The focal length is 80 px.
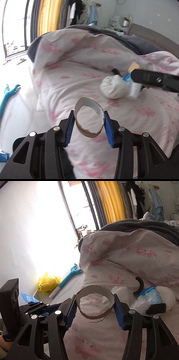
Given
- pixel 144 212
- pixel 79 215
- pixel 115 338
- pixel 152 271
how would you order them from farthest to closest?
1. pixel 79 215
2. pixel 144 212
3. pixel 152 271
4. pixel 115 338

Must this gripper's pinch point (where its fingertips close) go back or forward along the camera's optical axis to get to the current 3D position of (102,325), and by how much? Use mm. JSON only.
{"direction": "forward", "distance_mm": 31}

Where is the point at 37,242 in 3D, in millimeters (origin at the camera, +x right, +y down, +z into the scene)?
(-773, -419, 1015)

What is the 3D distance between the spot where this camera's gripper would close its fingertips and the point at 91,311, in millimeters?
95

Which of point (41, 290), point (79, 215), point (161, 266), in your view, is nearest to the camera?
point (161, 266)

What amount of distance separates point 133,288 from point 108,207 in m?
1.861

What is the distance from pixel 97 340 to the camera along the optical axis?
0.132m

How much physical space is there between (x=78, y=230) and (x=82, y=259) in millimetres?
2249

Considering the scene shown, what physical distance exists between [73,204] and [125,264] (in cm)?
248.8

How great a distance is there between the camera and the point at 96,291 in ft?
0.416

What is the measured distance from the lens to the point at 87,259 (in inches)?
14.55

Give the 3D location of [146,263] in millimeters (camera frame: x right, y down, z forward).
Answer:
(168, -22, 208)

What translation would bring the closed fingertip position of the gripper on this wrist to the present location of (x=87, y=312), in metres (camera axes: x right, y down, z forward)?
(-0.016, 0.066, 0.073)

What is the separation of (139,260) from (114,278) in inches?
4.05

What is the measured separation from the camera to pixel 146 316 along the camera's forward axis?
65mm

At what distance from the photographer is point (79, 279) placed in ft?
3.443

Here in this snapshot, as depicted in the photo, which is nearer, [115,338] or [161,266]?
[115,338]

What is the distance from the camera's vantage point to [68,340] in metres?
0.152

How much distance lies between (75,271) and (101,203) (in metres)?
1.506

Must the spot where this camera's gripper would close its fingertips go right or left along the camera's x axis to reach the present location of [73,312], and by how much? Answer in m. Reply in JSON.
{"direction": "left", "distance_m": 0.030}

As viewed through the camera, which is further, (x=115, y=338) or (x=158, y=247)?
(x=158, y=247)

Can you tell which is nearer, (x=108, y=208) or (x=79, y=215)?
(x=108, y=208)

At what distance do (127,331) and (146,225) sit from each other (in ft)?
1.206

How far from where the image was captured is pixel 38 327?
5.5 cm

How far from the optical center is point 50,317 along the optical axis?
6.6 cm

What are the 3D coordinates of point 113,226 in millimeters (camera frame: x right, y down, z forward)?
(92, -173, 289)

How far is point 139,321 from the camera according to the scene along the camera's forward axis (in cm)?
5.6
